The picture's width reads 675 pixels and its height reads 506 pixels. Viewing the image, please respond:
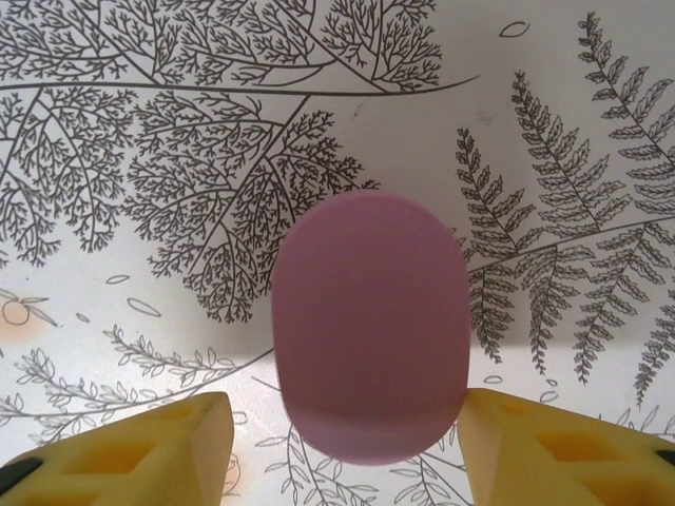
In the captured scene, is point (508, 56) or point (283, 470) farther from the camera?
point (283, 470)

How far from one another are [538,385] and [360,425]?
0.060 metres

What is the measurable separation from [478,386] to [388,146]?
0.226 ft

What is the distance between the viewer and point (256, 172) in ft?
0.326

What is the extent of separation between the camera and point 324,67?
0.312ft

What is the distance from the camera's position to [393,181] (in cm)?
10.1

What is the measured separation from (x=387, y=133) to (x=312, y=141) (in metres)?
0.018

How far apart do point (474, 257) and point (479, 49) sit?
5.0 centimetres

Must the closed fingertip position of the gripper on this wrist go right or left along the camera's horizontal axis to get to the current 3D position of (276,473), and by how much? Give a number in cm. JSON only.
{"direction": "left", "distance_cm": 1.9}

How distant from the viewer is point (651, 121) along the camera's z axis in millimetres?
99

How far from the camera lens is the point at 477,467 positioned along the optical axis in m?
0.083

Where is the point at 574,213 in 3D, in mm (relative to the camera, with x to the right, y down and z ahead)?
(59, -10, 103)

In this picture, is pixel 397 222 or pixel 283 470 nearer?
pixel 397 222

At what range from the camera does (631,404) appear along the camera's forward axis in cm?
11.5

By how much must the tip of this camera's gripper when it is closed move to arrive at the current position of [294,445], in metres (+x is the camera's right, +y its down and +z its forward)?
(-0.014, 0.019, 0.022)

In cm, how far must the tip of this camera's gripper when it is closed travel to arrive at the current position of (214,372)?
3.9

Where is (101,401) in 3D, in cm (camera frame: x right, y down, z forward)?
(-6.5, 4.0, 11.1)

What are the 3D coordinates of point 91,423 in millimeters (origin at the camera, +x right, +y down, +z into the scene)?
(-69, 47, 113)

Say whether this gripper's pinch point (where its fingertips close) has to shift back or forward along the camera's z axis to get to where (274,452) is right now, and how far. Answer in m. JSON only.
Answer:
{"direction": "forward", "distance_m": 0.022}

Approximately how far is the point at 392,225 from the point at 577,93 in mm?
60

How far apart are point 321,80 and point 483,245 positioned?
5.7 centimetres

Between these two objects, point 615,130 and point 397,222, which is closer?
point 397,222

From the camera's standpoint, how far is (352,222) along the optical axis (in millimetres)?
78

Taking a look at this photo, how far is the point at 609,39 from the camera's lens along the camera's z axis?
9.5 centimetres

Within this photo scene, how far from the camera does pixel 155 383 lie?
0.110 m
